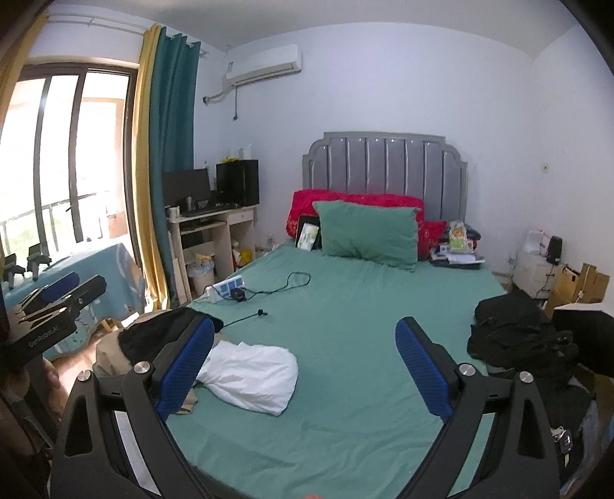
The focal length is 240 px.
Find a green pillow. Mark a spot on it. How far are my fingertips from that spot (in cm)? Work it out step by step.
Where the fingertips would meet: at (308, 320), depth ≈ 12.9 cm
Green pillow: at (378, 234), depth ≈ 134.1 cm
Ahead = object depth - fingertip depth = 134.1 - 12.9 = 121.2 cm
Right of the fingertips ≈ 42.0 cm
Down from the fingertips ≈ -15.5 cm
Distance = sqrt(ahead^2 + right^2 + down^2) = sqrt(121.2^2 + 42.0^2 + (-15.5)^2) = 129.2 cm
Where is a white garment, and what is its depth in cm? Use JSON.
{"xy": [256, 376], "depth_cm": 51.7}
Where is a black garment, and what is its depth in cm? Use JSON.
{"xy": [144, 340], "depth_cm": 53.3}
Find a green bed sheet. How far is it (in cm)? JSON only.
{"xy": [355, 430], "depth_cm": 40.5}
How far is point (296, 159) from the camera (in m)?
2.093
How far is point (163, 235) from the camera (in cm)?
156.1
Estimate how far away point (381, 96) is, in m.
1.638
